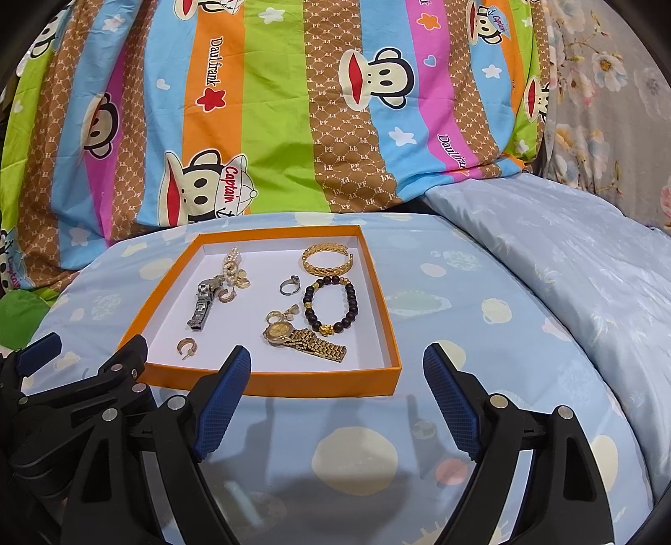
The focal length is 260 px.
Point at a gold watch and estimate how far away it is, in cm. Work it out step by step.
Position in the image: (280, 332)
Opposite edges: (266, 328), (346, 350)
Apparent size = √((346 - 266)² + (350 - 328)²) = 83 px
Physical size ≈ 6.5 cm
Distance from the camera = focal length · physical size / apparent size = 260 · 6.5 / 83 = 20.4 cm
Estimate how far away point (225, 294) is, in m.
0.248
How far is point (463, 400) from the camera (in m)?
0.068
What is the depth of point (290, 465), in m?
0.119
